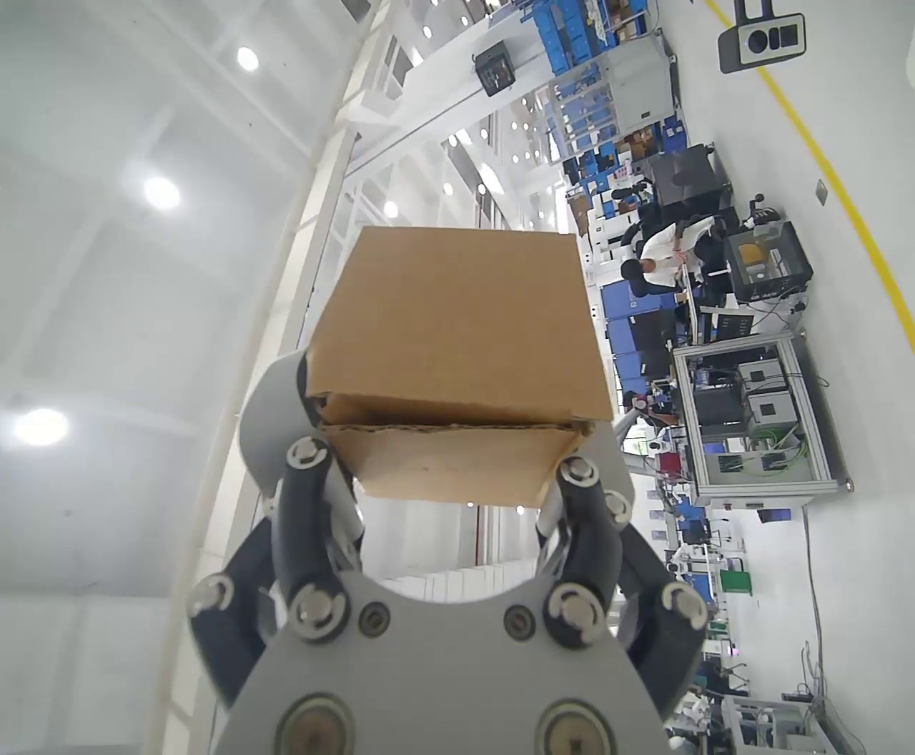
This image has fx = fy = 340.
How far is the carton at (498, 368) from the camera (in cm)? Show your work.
Real span ~ 7.8 cm
Opposite edges: (307, 357), (603, 374)
Apparent span = sqrt((603 - 307)**2 + (374 - 357)**2) = 296 px
Distance from the camera = focal length * real span / apparent span = 340 * 7.8 / 296 = 9.0 cm
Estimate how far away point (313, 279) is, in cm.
514.0
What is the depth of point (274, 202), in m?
5.307
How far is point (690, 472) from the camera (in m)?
2.627
